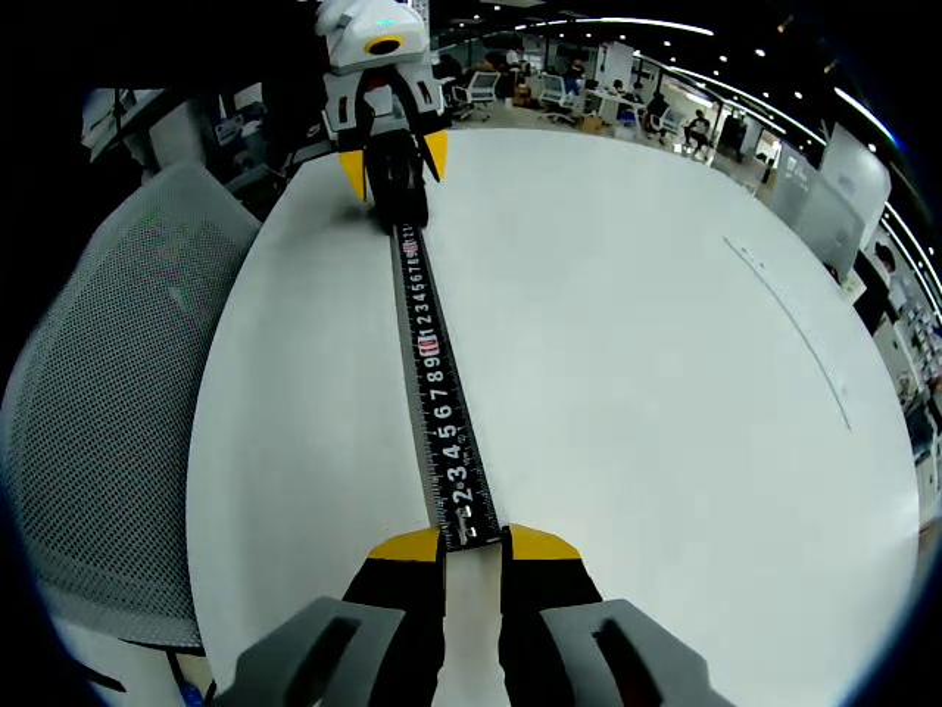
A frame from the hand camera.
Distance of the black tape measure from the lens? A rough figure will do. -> 5 inches
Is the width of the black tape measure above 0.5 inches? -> Yes
